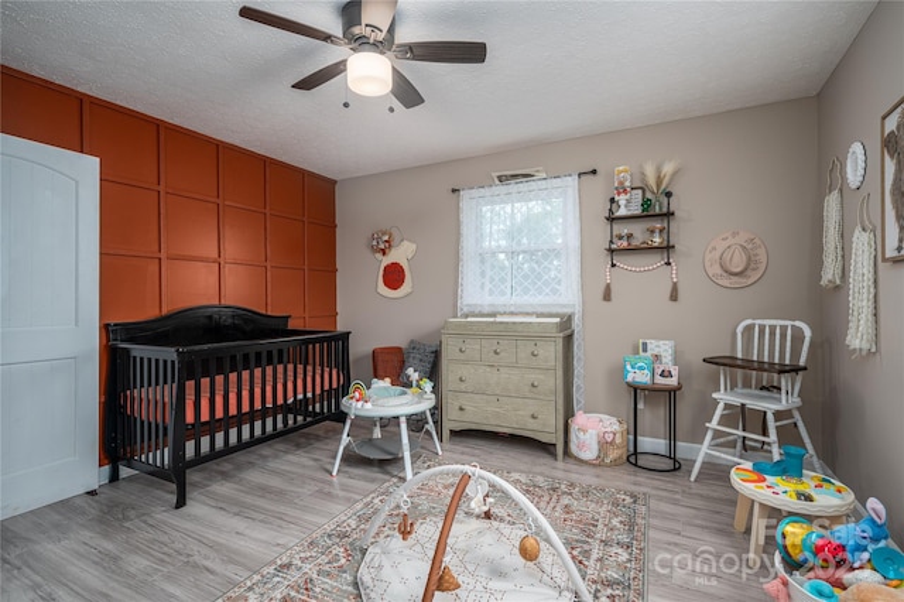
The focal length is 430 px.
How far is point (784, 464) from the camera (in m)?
1.886
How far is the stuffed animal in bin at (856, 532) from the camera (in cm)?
140.8
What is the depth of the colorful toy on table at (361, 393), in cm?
278.3
